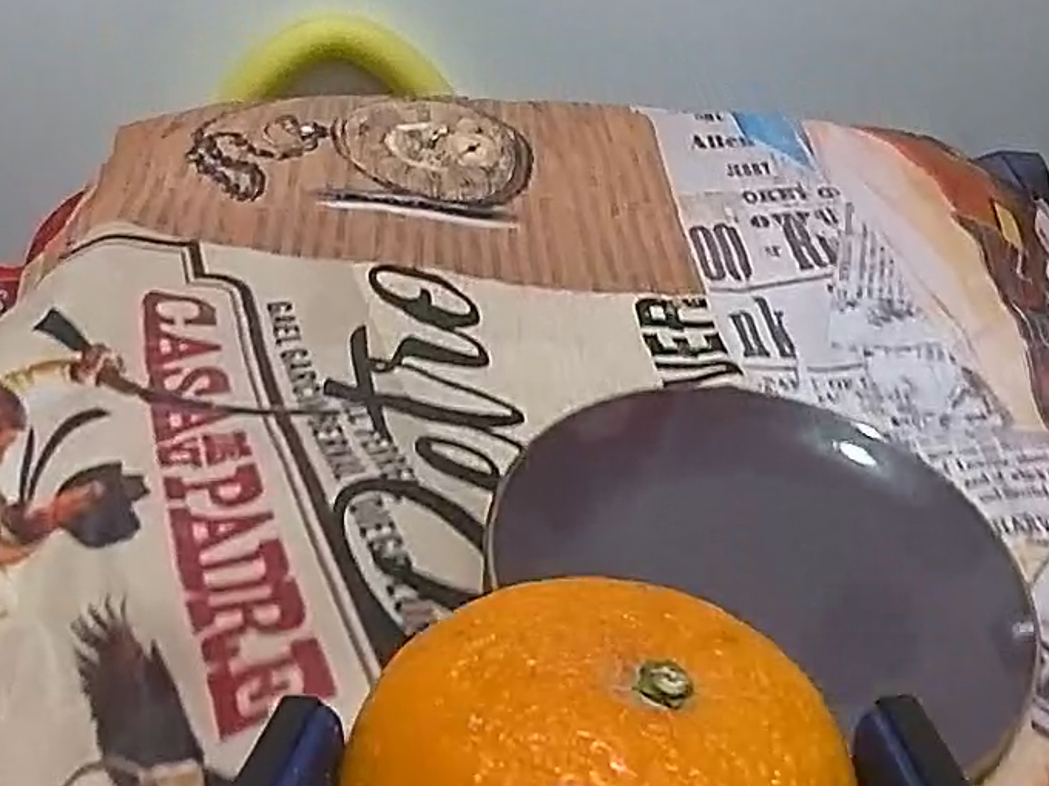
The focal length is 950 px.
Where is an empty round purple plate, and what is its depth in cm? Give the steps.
Pixel: (758, 509)
Opposite edges: (533, 441), (1033, 659)
Apparent span = sqrt((1033 - 533)^2 + (659 - 441)^2) = 545 px
Physical span: about 19.5 cm
Distance = focal length * physical span / apparent span = 950 * 19.5 / 545 = 34.0 cm
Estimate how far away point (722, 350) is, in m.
0.484
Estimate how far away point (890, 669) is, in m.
0.306
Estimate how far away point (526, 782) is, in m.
0.093
